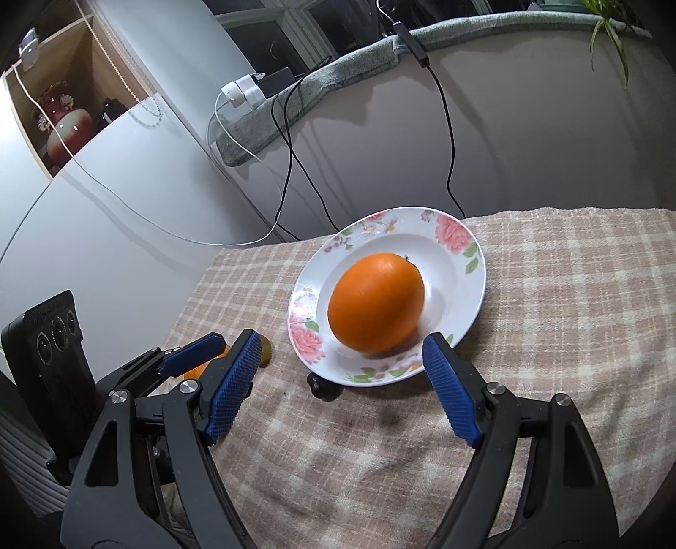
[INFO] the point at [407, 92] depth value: 11.3in
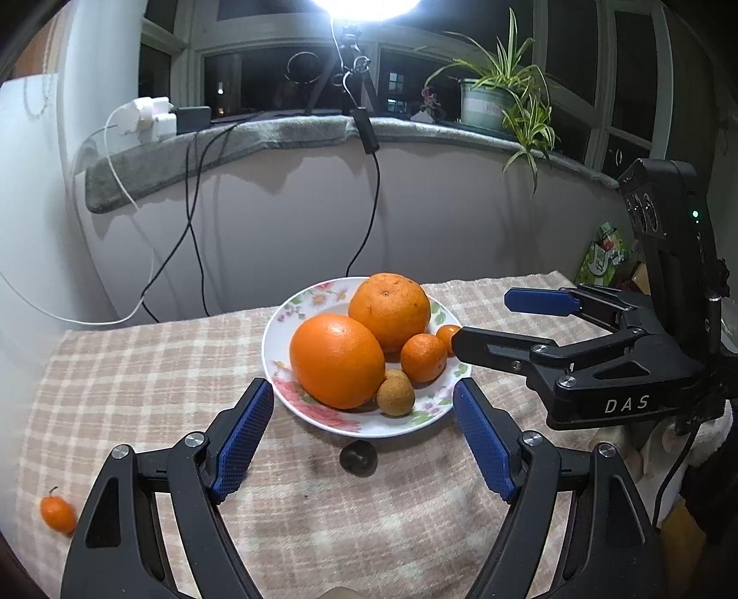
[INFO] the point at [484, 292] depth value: 14.0in
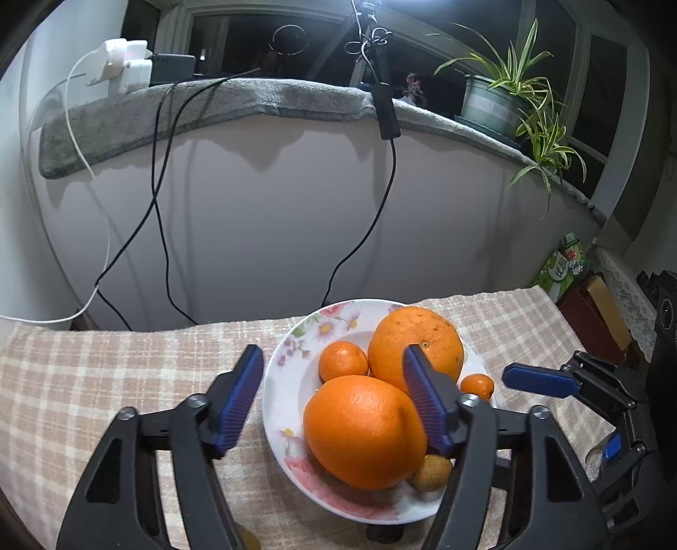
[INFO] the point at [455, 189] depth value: 14.4in
